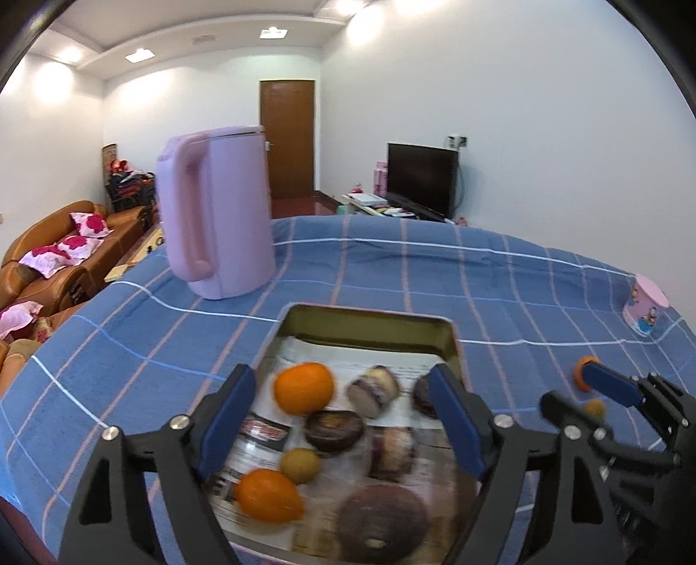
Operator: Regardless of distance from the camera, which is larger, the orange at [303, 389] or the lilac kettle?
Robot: lilac kettle
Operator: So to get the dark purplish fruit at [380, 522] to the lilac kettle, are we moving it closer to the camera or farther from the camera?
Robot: farther
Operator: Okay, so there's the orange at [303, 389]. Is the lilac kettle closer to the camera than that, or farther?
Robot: farther
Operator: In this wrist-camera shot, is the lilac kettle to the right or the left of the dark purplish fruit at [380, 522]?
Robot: left
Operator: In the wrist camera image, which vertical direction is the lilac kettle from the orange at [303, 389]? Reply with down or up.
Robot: up
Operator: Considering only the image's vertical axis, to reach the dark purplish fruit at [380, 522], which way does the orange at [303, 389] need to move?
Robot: down
